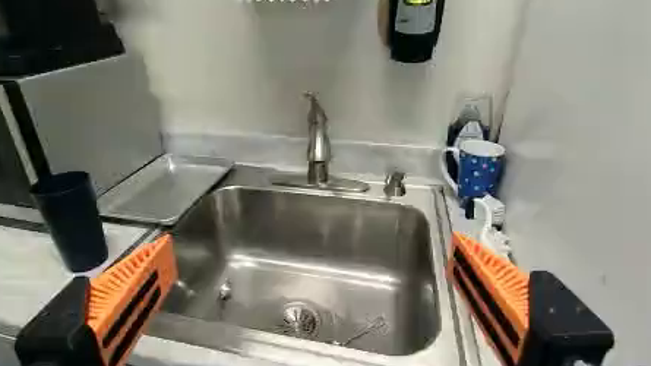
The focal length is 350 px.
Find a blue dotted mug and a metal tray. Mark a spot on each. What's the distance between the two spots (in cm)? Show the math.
Blue dotted mug: pixel (479, 157), depth ≈ 74.1 cm
Metal tray: pixel (154, 196), depth ≈ 88.6 cm
Difference in the image plane ≈ 75.7 cm
Depth difference = 88.6 - 74.1 = 14.5 cm
Total distance = √(difference in the image plane² + depth difference²) = √(75.7² + 14.5²) = 77.1 cm
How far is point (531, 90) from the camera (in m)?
0.660
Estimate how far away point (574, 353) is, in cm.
11.0
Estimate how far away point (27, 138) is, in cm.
64.9
